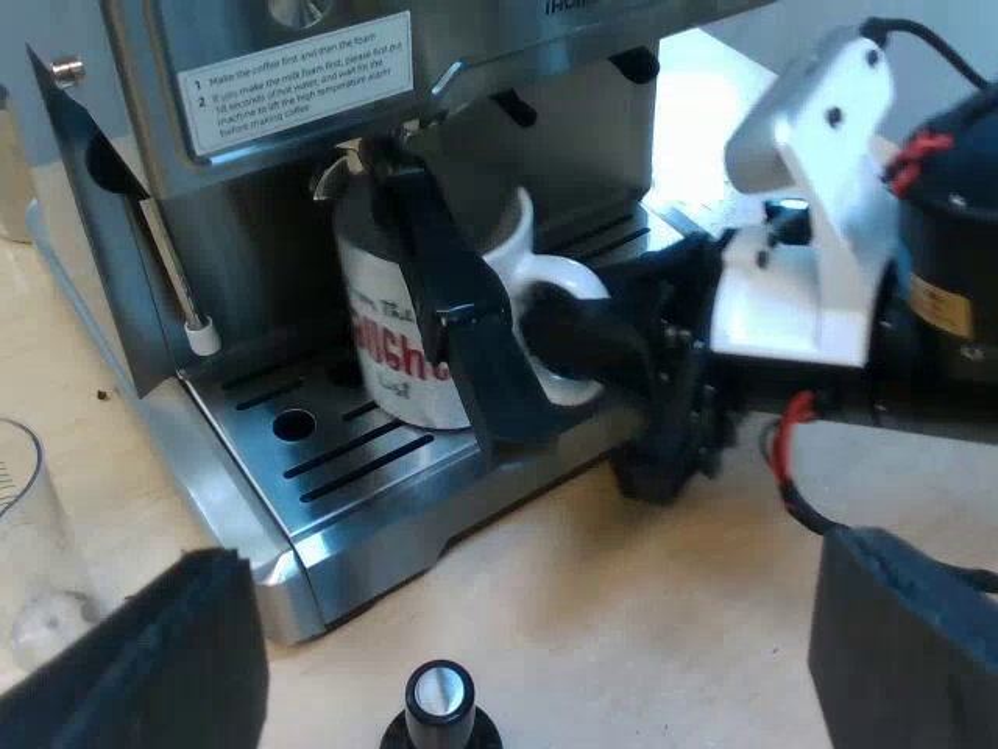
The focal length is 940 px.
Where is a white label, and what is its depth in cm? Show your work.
Pixel: (297, 78)
Edges: (291, 43), (312, 122)
Span in pixels = sqrt((312 - 291)**2 + (122 - 43)**2) = 82 px
Actual span ~ 2.4 cm
Distance from the camera = focal length * actual span / span in pixels = 940 * 2.4 / 82 = 27.5 cm
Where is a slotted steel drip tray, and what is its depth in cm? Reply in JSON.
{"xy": [336, 470], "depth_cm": 41.3}
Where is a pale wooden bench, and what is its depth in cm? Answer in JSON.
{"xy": [626, 593], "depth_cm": 44.4}
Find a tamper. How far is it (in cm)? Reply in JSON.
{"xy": [442, 696], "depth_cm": 33.4}
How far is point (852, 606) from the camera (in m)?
0.11
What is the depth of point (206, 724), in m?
0.10
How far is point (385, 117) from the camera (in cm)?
28.6
